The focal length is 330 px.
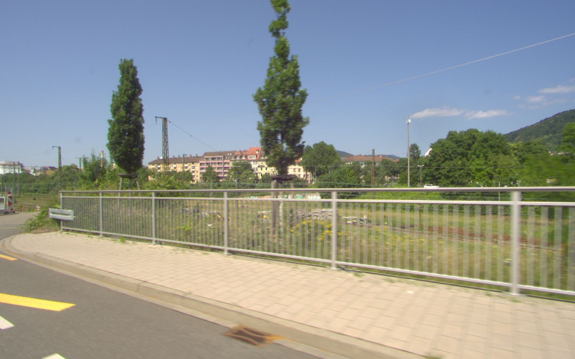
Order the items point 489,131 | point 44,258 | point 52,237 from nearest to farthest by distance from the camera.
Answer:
point 44,258, point 52,237, point 489,131

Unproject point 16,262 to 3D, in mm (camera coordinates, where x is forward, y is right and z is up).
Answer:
(6444, -5490, -1617)

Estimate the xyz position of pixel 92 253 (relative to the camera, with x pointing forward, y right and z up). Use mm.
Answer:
(6905, -4201, -1528)

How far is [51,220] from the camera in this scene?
11.3 m

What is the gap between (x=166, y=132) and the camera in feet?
136

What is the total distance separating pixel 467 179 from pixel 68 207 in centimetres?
8276

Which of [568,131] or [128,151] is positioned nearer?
[128,151]

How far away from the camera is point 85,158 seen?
29.8 metres

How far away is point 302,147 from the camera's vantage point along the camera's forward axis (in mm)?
8535

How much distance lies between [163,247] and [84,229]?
4043 mm

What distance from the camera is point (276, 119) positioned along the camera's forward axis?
26.9 feet

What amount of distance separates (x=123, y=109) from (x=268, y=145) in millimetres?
6789

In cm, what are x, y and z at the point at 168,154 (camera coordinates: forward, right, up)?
(4110, -1502, 306)

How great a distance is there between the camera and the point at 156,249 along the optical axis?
7266 mm

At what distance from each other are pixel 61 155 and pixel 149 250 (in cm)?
8147

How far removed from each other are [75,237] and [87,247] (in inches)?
89.2

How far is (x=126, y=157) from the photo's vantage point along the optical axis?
39.6 feet

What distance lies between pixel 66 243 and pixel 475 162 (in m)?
87.8

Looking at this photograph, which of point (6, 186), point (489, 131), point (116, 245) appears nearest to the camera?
point (116, 245)

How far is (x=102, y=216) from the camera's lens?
9364 mm

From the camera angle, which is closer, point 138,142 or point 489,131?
point 138,142

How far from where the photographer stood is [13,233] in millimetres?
10574

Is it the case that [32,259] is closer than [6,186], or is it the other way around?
[32,259]
